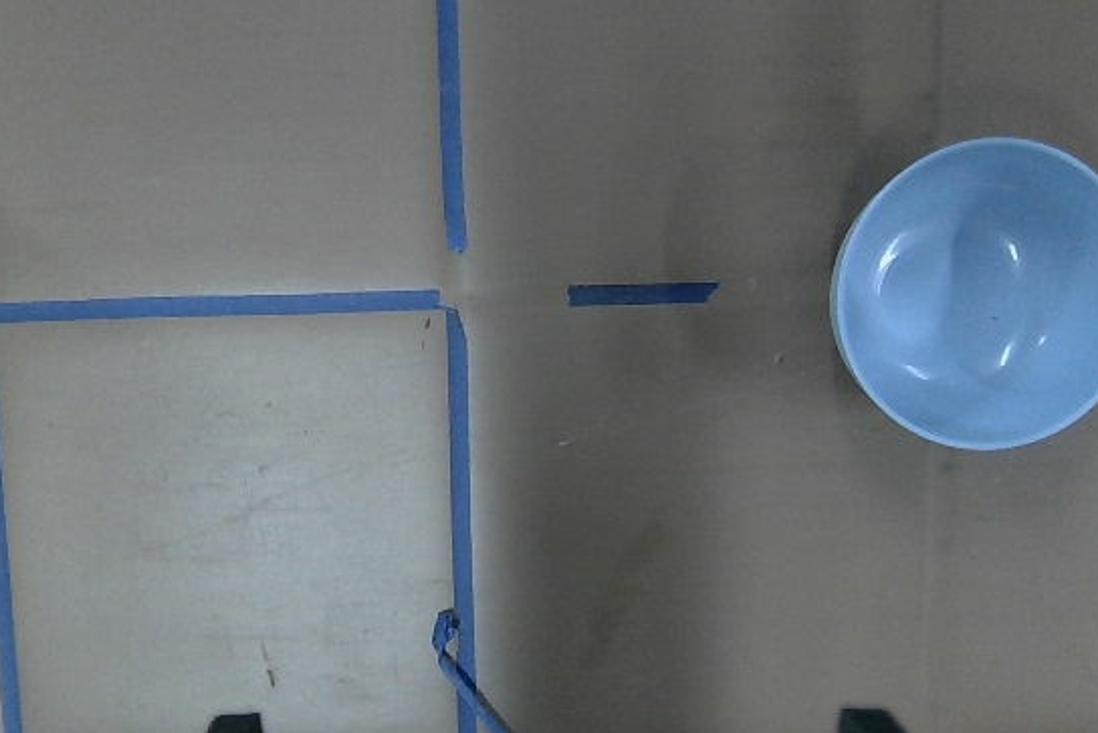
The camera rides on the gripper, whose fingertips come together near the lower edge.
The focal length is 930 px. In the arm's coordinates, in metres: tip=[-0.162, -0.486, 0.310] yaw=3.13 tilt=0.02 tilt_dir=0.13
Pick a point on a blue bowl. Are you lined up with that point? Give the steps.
Blue bowl: pixel (977, 279)
Going straight down, the gripper lands at: (519, 432)
Gap right in the image ~ 0.222 m
Gap up in the image ~ 0.073 m
Image right, in the arm's axes = (cos(yaw), sin(yaw)) = (cos(3.13), sin(3.13)) = (-1.000, 0.012)
Image up, in the arm's axes = (-sin(yaw), cos(yaw)) = (-0.012, -1.000)
Move = gap right * image right + gap up * image up = 0.222 * (-1.000, 0.012) + 0.073 * (-0.012, -1.000) = (-0.223, -0.070) m
Goal = tip + move = (-0.162, -0.486) + (-0.223, -0.070) = (-0.385, -0.556) m
Distance to move = sqrt((-0.223)**2 + (-0.070)**2) = 0.234 m
Lined up (within 0.02 m)? 0.234 >= 0.02, so no
